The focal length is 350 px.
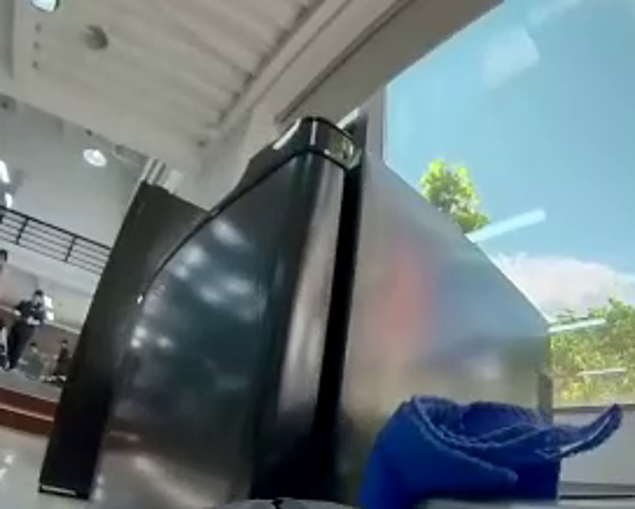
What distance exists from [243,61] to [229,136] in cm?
64.9

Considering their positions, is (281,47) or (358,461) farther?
(281,47)

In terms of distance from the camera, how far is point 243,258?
0.196m

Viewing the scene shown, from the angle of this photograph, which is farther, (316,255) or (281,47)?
(281,47)

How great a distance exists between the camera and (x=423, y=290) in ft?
0.713

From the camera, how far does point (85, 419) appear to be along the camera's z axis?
819mm

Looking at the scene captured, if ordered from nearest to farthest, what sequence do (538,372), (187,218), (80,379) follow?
(538,372) < (80,379) < (187,218)

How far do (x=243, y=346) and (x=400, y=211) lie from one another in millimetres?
130

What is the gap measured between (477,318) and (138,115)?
12.607ft

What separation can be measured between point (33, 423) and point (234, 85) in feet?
9.882

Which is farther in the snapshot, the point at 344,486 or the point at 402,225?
the point at 402,225

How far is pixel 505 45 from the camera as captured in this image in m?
1.601

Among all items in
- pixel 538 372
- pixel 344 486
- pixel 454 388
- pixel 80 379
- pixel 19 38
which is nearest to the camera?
pixel 344 486

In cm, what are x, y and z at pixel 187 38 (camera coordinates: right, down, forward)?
(-97.3, -176.6, 257.9)

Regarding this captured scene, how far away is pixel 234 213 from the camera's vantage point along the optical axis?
0.761 ft

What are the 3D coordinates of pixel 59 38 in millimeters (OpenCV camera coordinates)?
(-2130, -2001, 2452)

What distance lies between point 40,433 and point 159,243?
1.548 m

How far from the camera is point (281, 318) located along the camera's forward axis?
0.151 metres

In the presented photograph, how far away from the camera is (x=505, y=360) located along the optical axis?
278 mm

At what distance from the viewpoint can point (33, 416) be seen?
152.6 centimetres

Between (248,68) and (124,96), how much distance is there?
4.208 ft

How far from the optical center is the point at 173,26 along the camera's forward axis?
248.6 centimetres

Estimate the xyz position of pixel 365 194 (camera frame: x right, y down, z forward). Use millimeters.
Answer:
(27, -34, 205)
